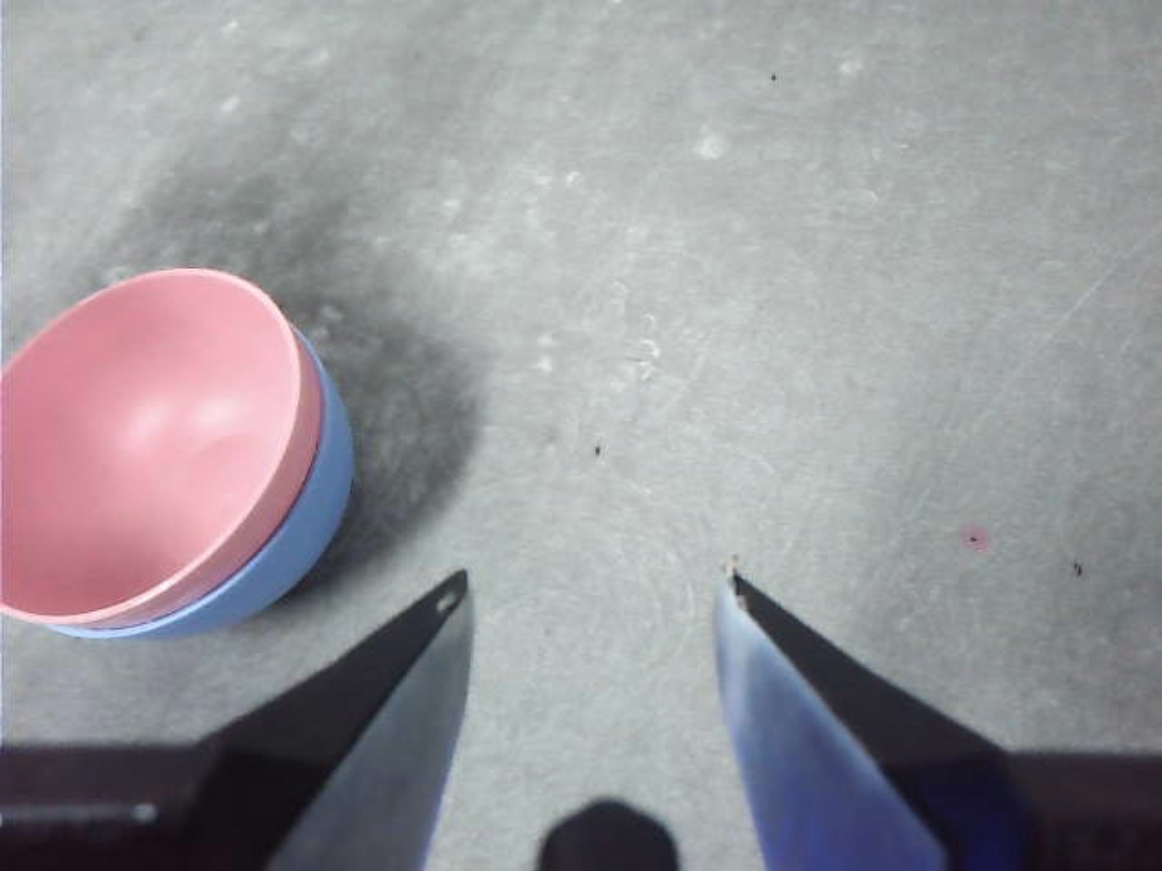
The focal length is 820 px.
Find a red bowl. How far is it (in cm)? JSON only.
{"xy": [147, 438], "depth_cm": 38.2}
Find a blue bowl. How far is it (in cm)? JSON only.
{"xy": [293, 534], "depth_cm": 29.6}
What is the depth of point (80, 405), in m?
0.36
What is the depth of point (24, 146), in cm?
55.8
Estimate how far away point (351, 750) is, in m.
0.08
